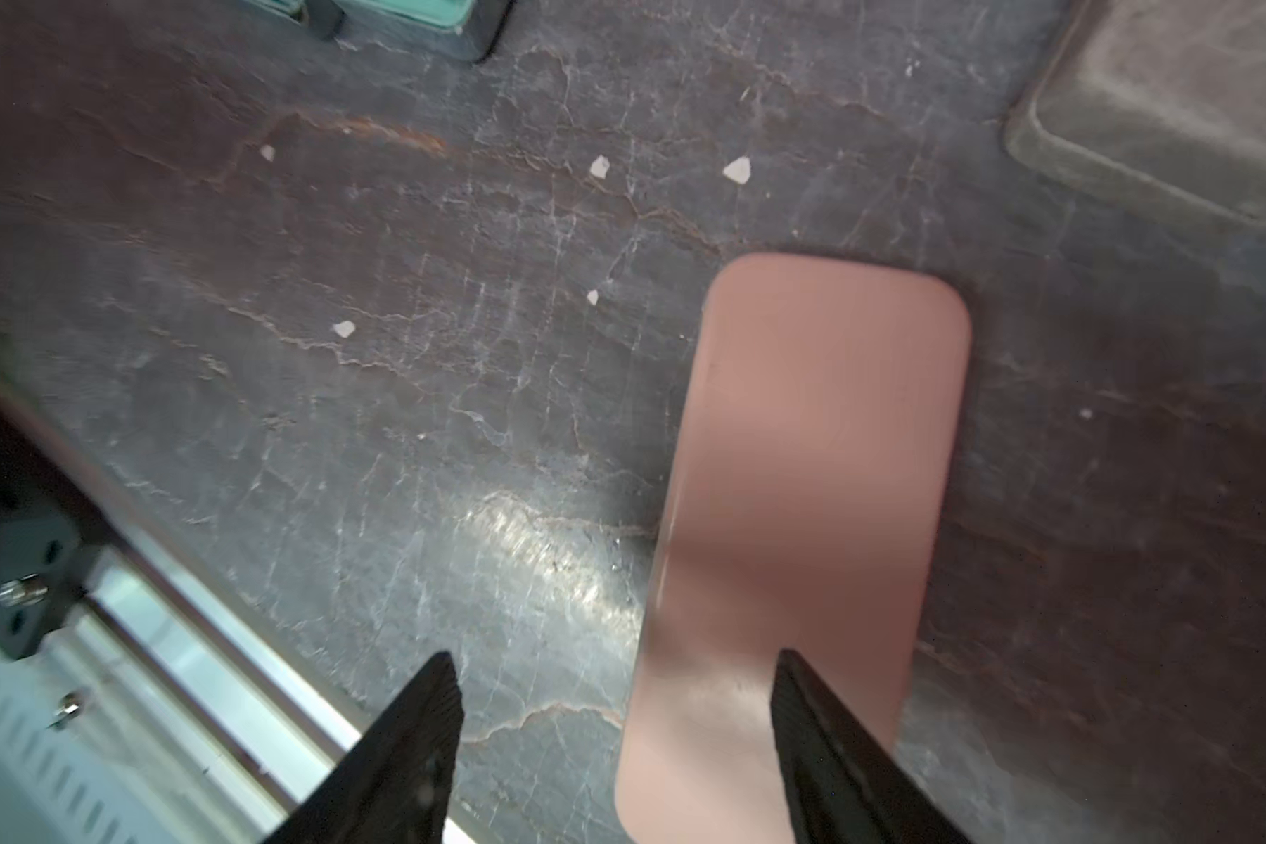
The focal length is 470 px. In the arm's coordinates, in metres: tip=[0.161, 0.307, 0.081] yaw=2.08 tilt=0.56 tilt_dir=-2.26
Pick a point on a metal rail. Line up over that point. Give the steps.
Metal rail: at (187, 622)
Spot straight below the gripper: (648, 607)
Offset right in the picture: about -0.201 m
Offset up in the picture: about -0.028 m
Picture right, in the arm's axes = (cos(yaw), sin(yaw)) = (cos(2.08), sin(2.08)) = (-0.487, 0.873)
Picture up, in the arm's axes = (-sin(yaw), cos(yaw)) = (-0.873, -0.487)
Move = offset right * picture right + offset up * picture up = -0.201 * (-0.487, 0.873) + (-0.028) * (-0.873, -0.487) = (0.122, -0.162) m
Goal = tip + move = (0.161, 0.307) + (0.122, -0.162) = (0.283, 0.145) m
Length of the move = sqrt(0.122^2 + (-0.162)^2) = 0.203 m
Lined up already (within 0.02 m)? 0.203 >= 0.02, so no
